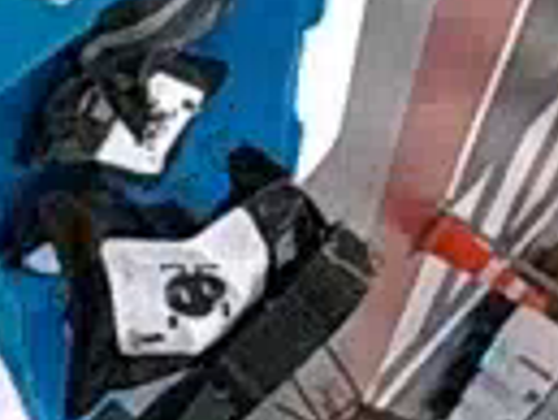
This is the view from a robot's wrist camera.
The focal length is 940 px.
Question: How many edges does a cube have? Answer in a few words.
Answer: Twelve edges

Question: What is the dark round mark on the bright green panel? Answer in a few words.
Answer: The panel is white, not green

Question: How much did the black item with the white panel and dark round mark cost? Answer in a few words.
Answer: Can't tell from the photo

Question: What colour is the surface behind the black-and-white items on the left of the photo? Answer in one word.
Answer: Blue

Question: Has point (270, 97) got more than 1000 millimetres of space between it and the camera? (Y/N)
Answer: N

